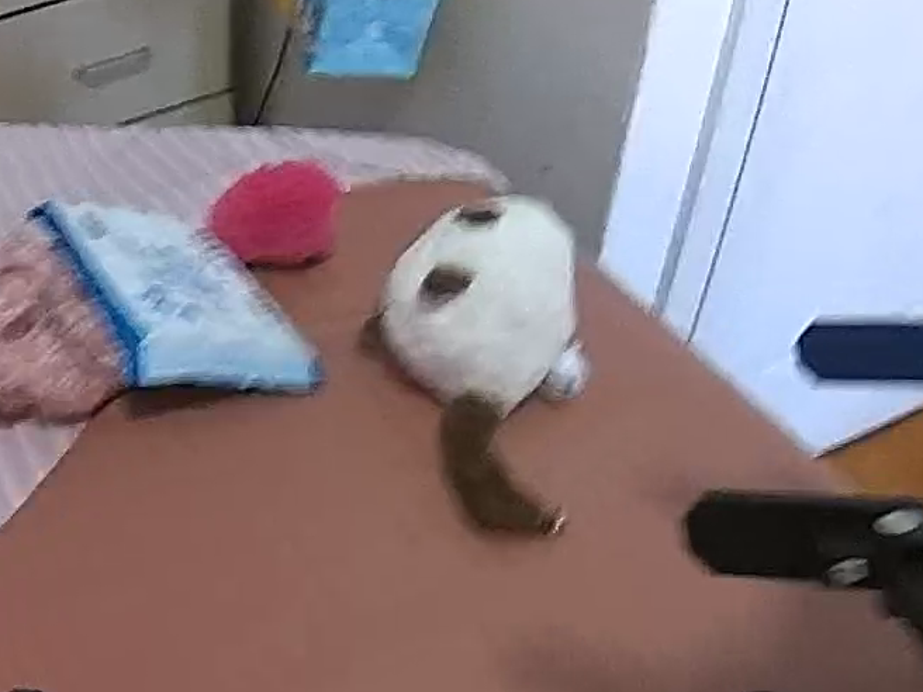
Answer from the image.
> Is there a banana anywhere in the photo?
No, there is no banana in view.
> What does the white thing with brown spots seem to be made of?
It seems to be made of soft, plush fabric.
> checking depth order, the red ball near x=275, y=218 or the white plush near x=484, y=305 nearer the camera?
white plush
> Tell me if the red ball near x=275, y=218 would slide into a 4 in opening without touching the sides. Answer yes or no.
Yes.
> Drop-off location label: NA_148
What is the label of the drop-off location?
NA_148
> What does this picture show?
A slightly blurry view of a brown surface holding a round white plush with brown spots and a tail, a fuzzy pinkish-red item, a light blue item and a pink fluffy item, with dark gripper jaws at the right edge.
